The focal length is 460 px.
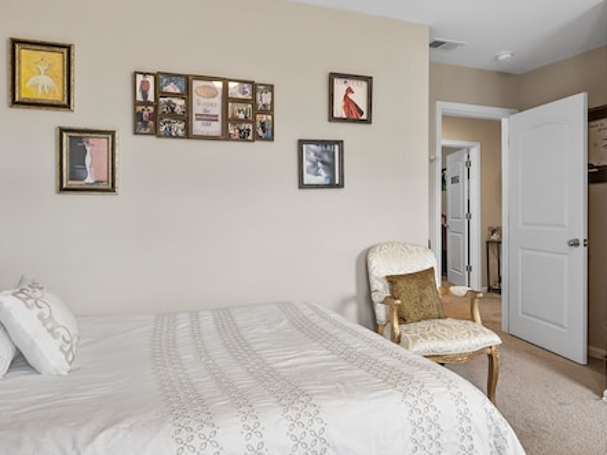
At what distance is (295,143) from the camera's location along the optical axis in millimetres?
3132

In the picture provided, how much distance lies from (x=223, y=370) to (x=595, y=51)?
4.09 m

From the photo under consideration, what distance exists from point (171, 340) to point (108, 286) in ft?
2.72

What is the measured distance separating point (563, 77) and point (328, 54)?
97.2 inches

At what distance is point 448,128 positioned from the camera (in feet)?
21.3

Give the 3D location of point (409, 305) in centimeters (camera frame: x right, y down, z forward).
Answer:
(70, 51, 301)

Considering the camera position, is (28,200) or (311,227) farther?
(311,227)

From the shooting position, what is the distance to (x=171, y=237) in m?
2.87

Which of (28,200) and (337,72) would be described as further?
(337,72)

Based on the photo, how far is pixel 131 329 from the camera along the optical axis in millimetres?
2339

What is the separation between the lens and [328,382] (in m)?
1.58

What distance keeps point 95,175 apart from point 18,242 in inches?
21.1

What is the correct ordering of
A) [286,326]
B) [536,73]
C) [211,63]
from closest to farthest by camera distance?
1. [286,326]
2. [211,63]
3. [536,73]

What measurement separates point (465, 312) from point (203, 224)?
3.67 metres

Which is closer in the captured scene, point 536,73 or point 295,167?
point 295,167

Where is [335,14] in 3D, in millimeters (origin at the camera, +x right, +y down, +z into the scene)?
(227, -1517, 3180)

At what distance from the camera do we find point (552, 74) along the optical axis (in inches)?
167

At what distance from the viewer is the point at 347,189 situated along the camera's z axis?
329 cm

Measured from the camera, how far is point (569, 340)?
3741 mm

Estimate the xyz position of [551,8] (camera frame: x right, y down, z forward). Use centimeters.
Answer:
(173, -153, 306)

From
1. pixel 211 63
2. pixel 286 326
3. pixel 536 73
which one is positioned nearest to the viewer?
pixel 286 326

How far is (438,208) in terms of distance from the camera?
4249mm

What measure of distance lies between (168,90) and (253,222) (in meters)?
0.98
